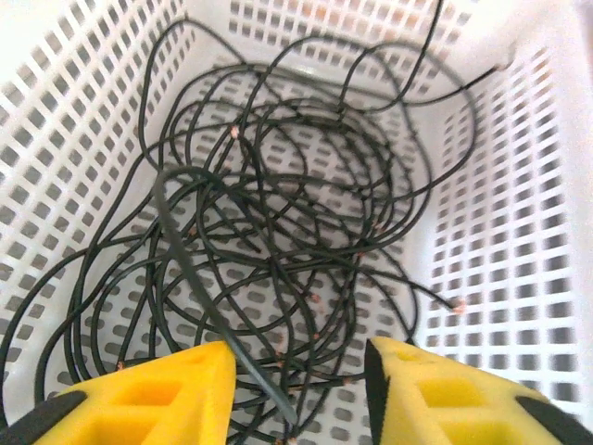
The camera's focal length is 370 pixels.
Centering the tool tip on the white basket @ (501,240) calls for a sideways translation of 10.6 centimetres to the right.
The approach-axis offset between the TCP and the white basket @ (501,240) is 9.8 centimetres.
